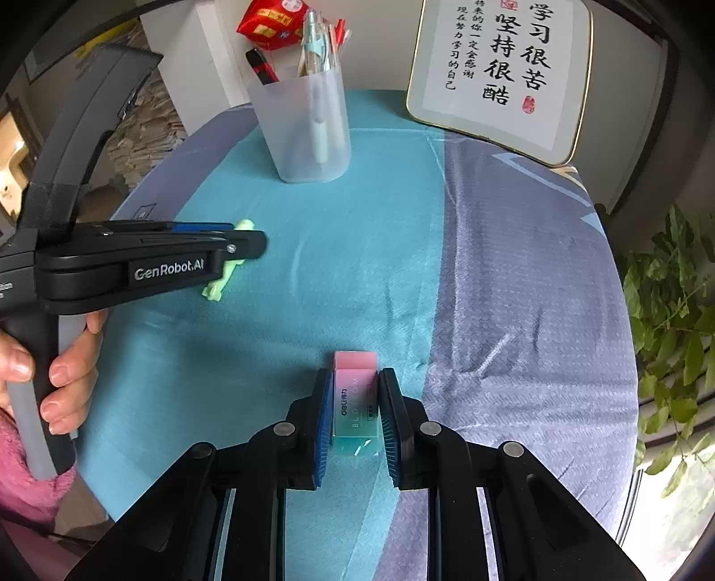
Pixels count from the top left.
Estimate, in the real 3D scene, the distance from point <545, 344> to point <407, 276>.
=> ~9 cm
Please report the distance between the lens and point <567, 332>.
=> Point <567, 332> sits about 12 cm away.
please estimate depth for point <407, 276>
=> It's roughly 16 cm from the lens.
